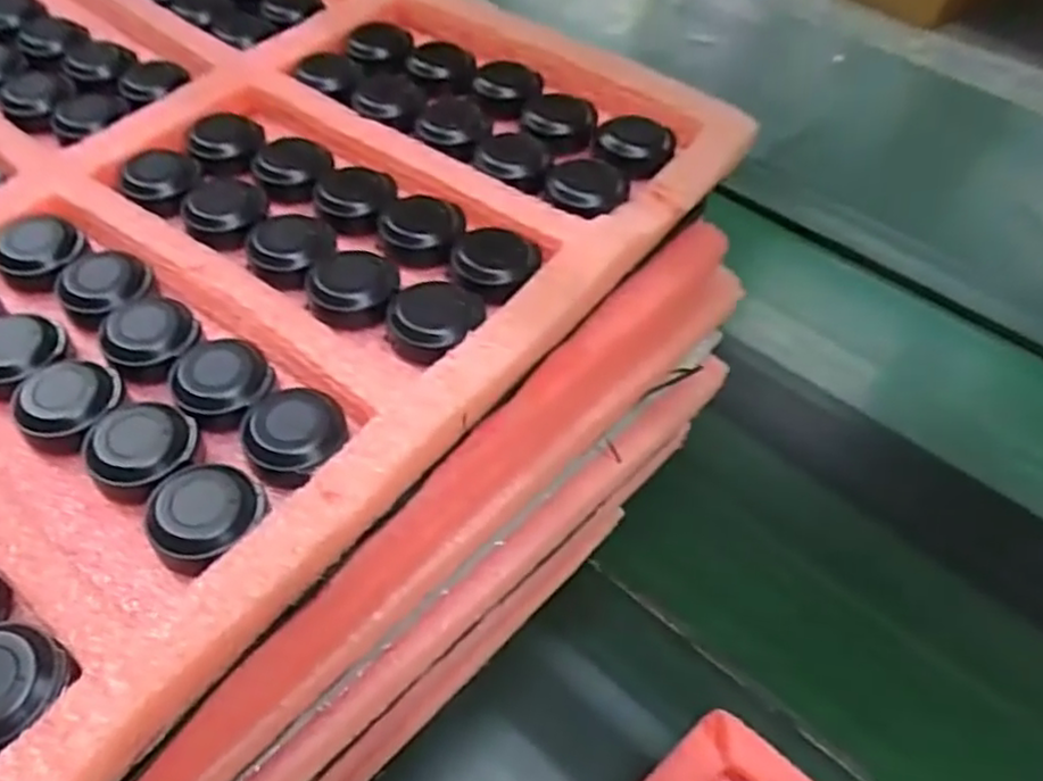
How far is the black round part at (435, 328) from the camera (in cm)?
24.3
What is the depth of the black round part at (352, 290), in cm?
25.3
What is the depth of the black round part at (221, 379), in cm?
22.7
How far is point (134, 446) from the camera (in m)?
0.21
